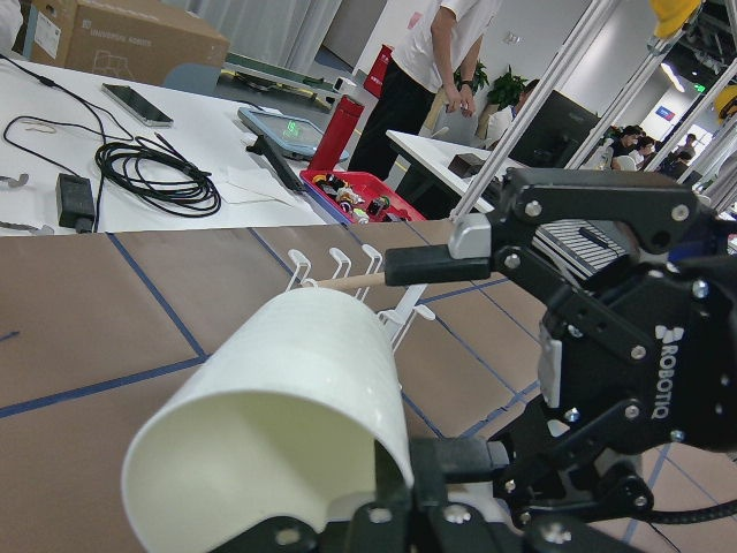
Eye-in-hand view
Figure out whether the surface at (96, 142) or the surface at (147, 101) is nearer the camera.

The surface at (96, 142), it seems.

If I drew a straight line from the surface at (219, 40) to the surface at (514, 356), how long would it be?

272.5 cm

Which one is more distant from the lens: the surface at (40, 471) or the surface at (219, 40)?

The more distant is the surface at (219, 40).

Distance from camera to the surface at (438, 168) minus distance to the surface at (399, 532): what is it?

194.8 cm more distance.

what is distance of the surface at (514, 356) to the camera

Estimated at 100.3 cm.

Using depth, how far is the surface at (399, 532) from the surface at (40, 471)?

~43.6 cm

How far would I have to move to get from the surface at (438, 168) to the surface at (96, 142) in a straight line?

I get 131.2 cm.

